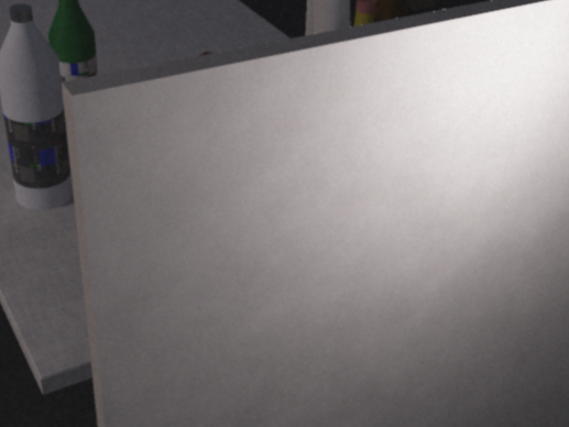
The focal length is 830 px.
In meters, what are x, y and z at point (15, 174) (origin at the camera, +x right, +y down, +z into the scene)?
(-0.410, -0.060, 1.266)

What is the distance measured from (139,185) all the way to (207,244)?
8.8 centimetres

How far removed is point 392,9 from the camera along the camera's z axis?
1.368 meters

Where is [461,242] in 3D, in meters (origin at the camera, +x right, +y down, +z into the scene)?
(0.172, 0.028, 0.812)

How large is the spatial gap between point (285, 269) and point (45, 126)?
2.117 feet

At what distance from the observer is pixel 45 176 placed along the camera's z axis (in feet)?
4.126

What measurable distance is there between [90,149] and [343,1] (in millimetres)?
510

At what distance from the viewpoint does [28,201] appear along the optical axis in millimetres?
1283

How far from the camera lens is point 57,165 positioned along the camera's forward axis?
1261 millimetres

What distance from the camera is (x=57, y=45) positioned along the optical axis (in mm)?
1361

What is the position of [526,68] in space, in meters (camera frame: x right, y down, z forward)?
(0.209, -0.125, 0.722)

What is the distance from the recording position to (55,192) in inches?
50.46

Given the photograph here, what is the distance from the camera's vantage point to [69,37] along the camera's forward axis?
1353mm

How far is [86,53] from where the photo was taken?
1.379m

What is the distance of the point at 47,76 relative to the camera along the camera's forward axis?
1.176 m

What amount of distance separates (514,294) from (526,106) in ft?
0.828
